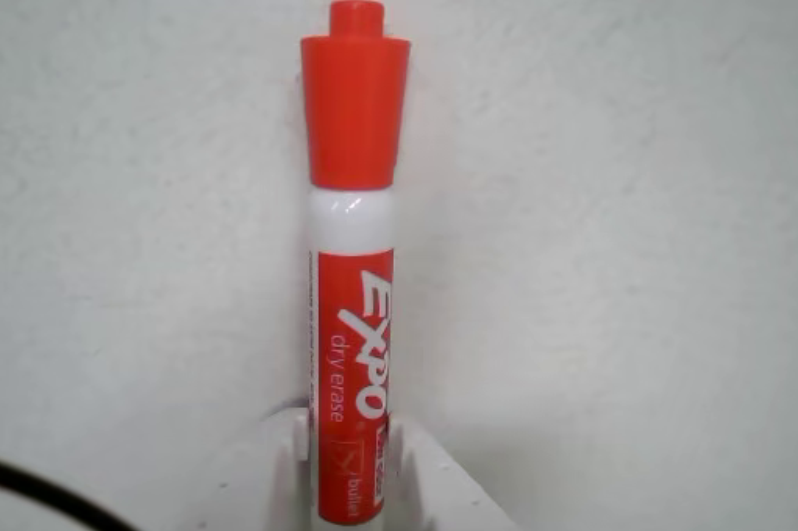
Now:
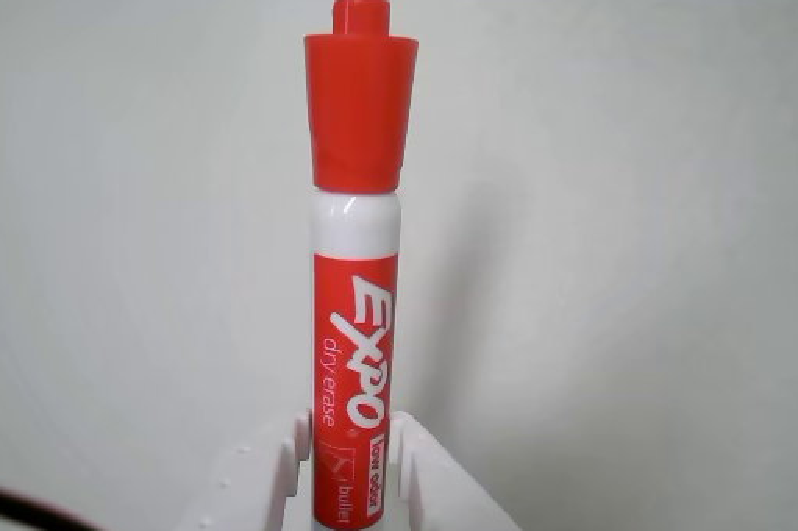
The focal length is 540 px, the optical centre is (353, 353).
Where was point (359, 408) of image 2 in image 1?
moved
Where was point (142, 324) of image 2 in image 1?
out of view
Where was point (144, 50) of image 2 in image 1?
out of view
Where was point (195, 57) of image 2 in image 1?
out of view
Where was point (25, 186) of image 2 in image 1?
out of view
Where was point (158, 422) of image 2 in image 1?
out of view
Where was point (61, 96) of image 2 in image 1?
out of view
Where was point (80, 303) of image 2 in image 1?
out of view
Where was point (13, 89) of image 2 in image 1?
out of view
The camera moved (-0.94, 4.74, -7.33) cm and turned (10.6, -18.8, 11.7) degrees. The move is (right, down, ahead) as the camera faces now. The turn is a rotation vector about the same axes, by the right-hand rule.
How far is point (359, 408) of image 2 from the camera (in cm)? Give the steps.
Match in image 1: it moved, so can't triangulate
Depth by eye ≈ 13.2 cm
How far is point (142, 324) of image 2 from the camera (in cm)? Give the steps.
Match in image 1: out of view, so can't triangulate
Depth by eye ≈ 20.4 cm
